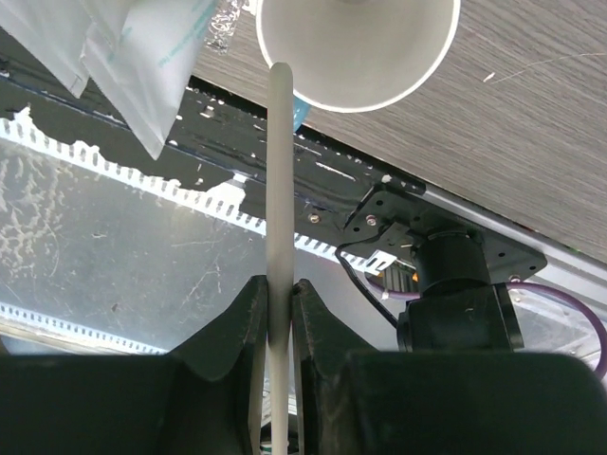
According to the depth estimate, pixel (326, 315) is 4.0 inches from the camera.
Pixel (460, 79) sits 11.6 inches from the camera.
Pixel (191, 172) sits 14.7 inches from the camera.
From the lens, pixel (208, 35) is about 11.2 inches away.
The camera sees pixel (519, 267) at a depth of 16.8 inches.
